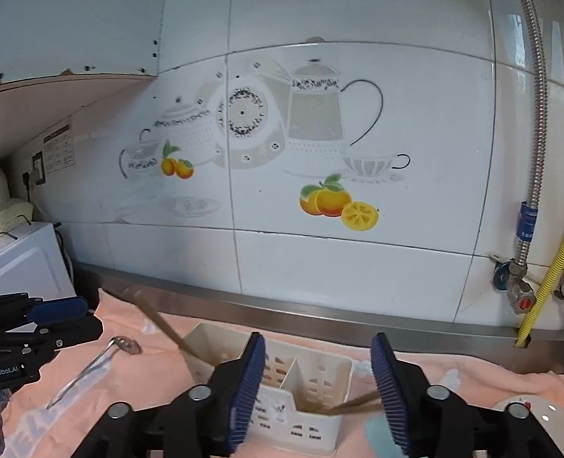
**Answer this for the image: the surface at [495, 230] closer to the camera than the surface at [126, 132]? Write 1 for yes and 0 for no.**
1

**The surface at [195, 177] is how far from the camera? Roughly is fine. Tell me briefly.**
Somewhere near 399 mm.

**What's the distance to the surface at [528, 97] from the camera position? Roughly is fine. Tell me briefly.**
Roughly 211 mm from the viewpoint.

